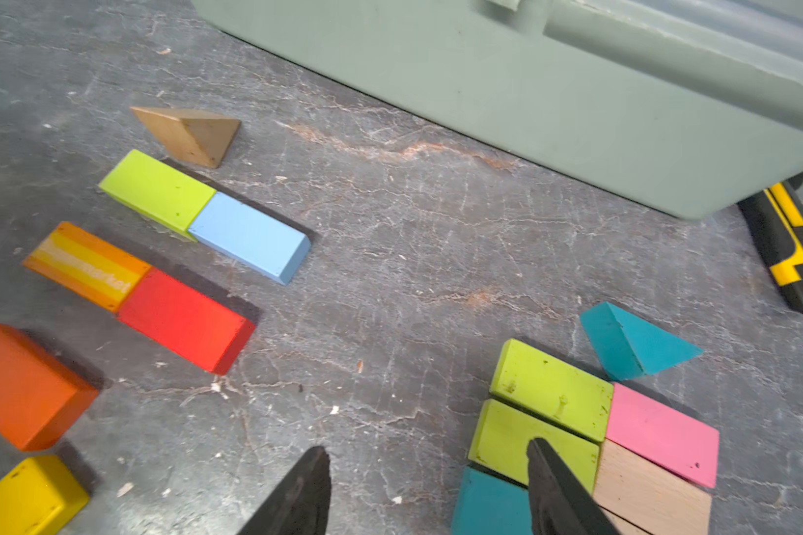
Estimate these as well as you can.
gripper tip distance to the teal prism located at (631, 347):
135 mm.
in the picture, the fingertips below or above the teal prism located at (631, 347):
Below.
